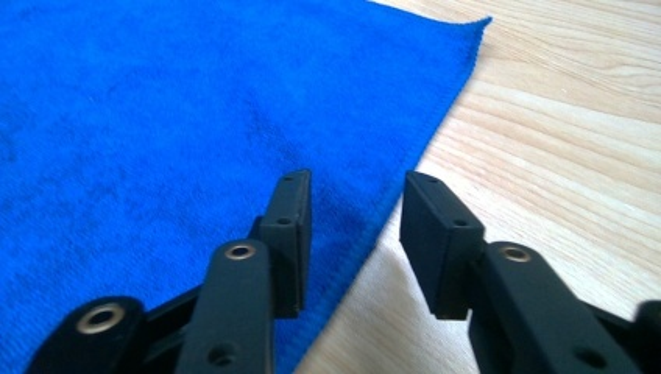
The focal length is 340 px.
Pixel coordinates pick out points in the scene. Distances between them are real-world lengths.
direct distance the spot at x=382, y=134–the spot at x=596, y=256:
0.09m.
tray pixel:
No tray visible.
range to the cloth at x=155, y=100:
0.16m.
